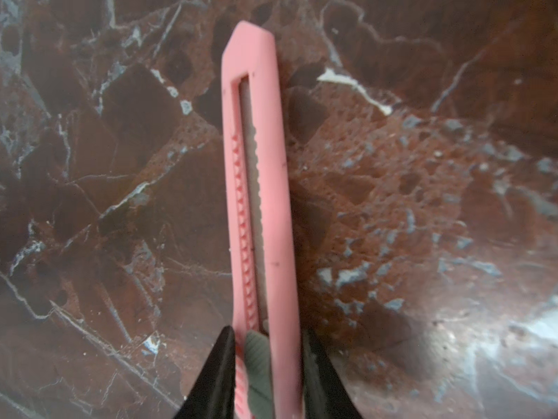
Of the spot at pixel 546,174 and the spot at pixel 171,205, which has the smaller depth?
The spot at pixel 546,174
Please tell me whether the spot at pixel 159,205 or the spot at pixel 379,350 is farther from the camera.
The spot at pixel 159,205
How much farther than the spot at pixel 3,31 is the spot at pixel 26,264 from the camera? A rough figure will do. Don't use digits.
Three centimetres
